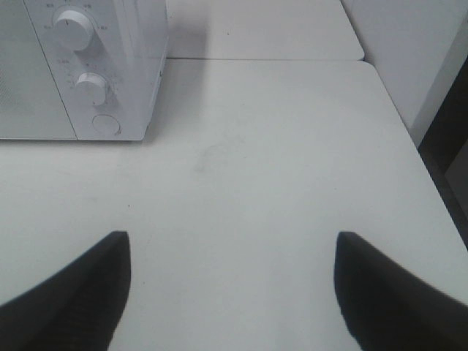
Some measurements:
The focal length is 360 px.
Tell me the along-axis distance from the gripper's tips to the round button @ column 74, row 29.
30.7 centimeters

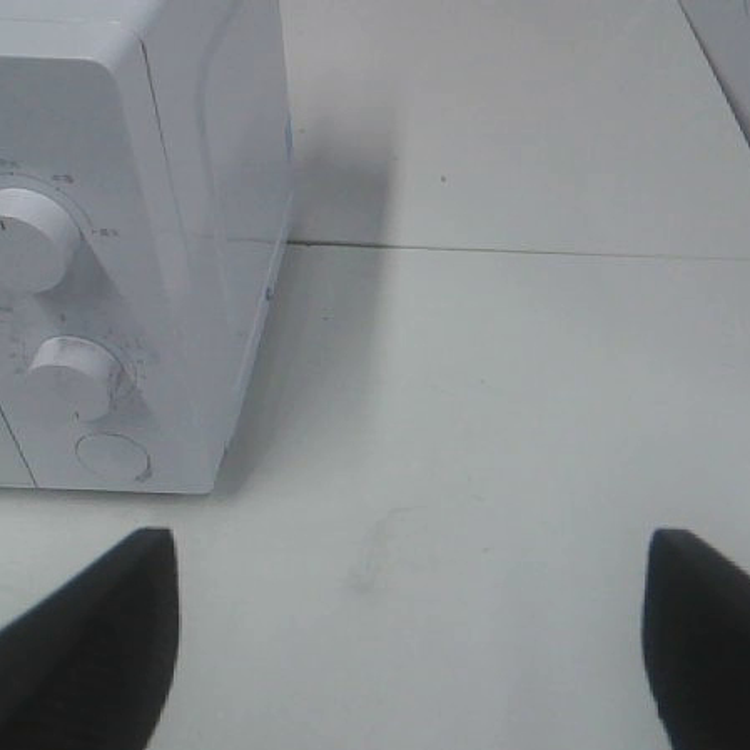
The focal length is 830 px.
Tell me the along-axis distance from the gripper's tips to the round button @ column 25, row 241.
20.6 centimeters

